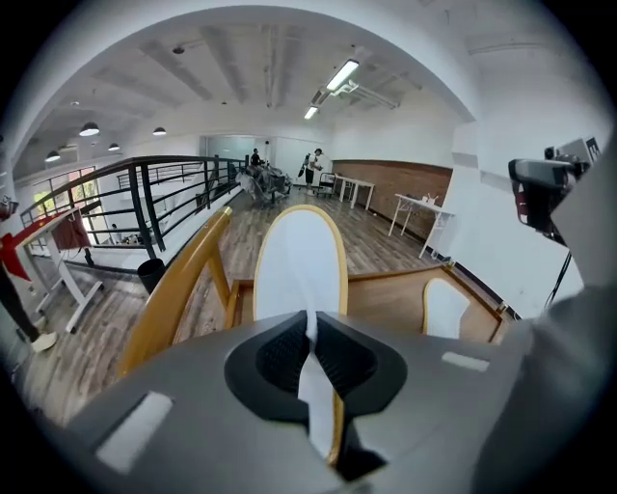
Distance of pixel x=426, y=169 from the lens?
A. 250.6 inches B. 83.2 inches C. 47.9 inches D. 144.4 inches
B. 83.2 inches
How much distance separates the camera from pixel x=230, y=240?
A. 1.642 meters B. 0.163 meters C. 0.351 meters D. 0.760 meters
A. 1.642 meters
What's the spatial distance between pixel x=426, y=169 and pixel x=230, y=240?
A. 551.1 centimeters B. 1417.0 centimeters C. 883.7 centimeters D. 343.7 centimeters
D. 343.7 centimeters
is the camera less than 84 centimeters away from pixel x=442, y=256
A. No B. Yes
A. No
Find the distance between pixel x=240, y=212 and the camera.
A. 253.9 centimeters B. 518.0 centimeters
A. 253.9 centimeters
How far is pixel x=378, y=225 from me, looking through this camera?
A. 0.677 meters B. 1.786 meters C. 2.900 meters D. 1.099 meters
C. 2.900 meters
